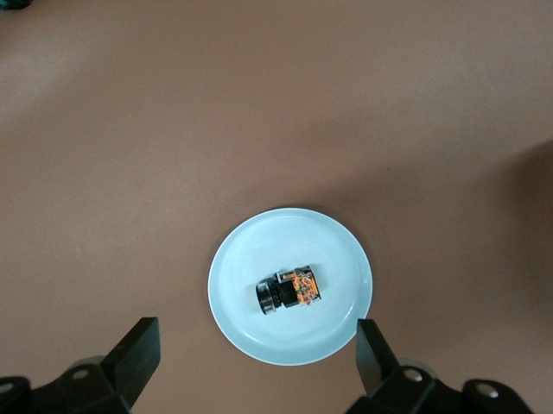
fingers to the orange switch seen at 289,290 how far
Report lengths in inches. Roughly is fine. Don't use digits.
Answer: eight inches
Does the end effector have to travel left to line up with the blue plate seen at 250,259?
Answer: yes
